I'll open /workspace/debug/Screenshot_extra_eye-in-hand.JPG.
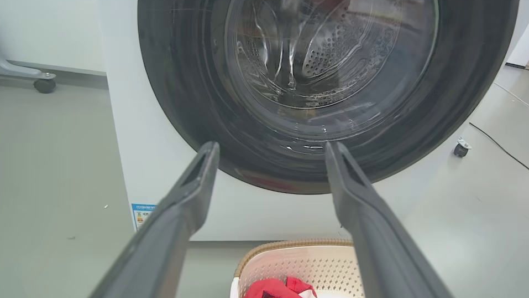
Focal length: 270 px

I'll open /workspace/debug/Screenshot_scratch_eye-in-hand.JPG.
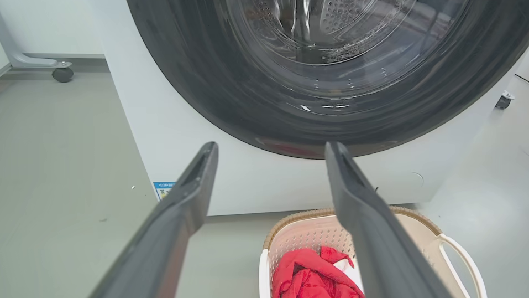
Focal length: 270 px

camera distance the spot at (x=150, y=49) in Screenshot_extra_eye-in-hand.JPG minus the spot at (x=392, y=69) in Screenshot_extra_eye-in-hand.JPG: -95mm
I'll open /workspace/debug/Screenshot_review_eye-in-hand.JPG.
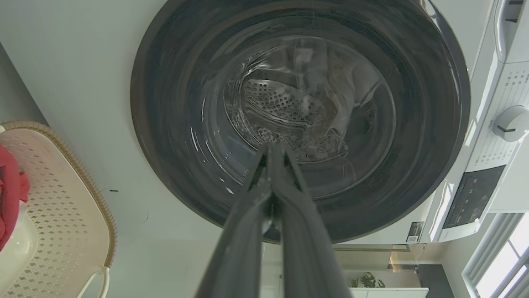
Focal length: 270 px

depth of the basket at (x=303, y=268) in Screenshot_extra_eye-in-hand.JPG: 519mm
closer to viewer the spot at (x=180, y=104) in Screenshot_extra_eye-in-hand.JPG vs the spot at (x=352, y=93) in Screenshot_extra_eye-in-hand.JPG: The spot at (x=180, y=104) in Screenshot_extra_eye-in-hand.JPG
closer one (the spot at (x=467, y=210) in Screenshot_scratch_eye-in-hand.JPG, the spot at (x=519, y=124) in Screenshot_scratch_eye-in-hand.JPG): The spot at (x=467, y=210) in Screenshot_scratch_eye-in-hand.JPG
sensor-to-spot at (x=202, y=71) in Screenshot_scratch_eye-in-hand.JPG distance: 338mm
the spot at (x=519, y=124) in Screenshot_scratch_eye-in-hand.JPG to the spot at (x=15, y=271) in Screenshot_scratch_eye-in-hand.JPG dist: 1541mm
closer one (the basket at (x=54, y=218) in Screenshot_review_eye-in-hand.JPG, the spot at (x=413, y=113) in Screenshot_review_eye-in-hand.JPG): The spot at (x=413, y=113) in Screenshot_review_eye-in-hand.JPG
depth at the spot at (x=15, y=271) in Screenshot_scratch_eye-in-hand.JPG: 496mm
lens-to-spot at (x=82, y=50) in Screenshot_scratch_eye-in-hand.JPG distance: 1040mm
